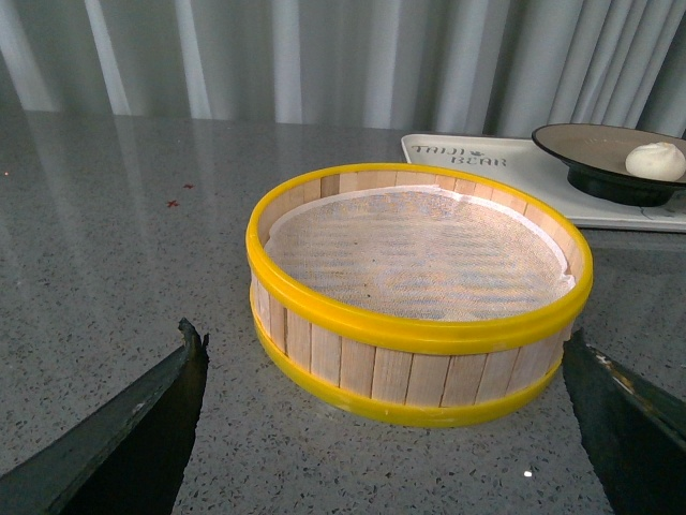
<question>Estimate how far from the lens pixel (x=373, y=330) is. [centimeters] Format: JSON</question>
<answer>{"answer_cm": 20.0}</answer>
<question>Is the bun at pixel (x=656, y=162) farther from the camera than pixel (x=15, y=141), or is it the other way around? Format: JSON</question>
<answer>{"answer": "pixel (x=15, y=141)"}</answer>
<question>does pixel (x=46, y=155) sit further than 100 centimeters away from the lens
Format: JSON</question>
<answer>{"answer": false}</answer>
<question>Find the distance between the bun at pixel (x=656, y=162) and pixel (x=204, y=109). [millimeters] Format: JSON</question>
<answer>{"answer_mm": 650}</answer>
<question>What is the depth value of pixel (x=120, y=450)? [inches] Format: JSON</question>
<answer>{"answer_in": 2.6}</answer>
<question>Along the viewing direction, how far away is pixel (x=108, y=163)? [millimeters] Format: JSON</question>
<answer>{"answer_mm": 538}</answer>
